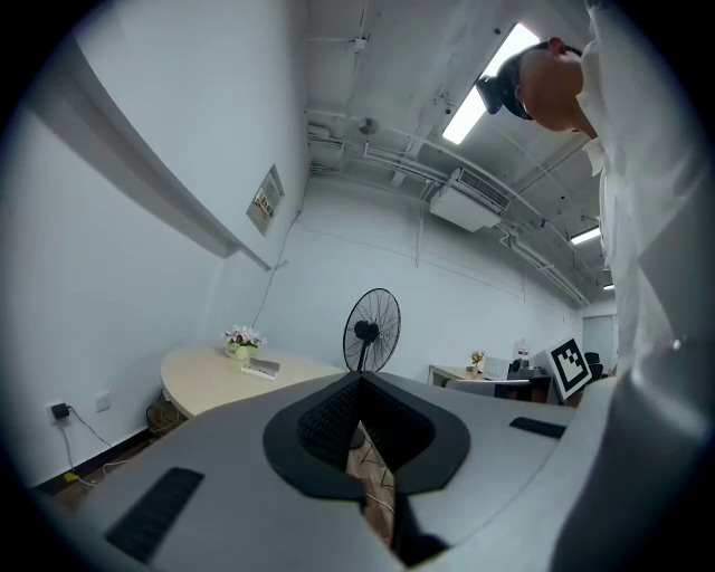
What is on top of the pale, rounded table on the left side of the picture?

Flowers in a pot and a small flat white item.

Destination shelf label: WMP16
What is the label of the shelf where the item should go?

WMP16

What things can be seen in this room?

A fan, tables, flowers, ceiling lights, an air conditioning unit, pipes, a wall outlet, a marker board and a person.

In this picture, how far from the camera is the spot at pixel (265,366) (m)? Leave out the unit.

0.69

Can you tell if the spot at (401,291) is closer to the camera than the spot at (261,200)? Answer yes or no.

no

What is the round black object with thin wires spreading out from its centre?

It is a fan with a round wire guard.

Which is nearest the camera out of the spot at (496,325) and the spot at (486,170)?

spot at (486,170)

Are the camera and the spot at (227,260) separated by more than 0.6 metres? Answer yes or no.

yes

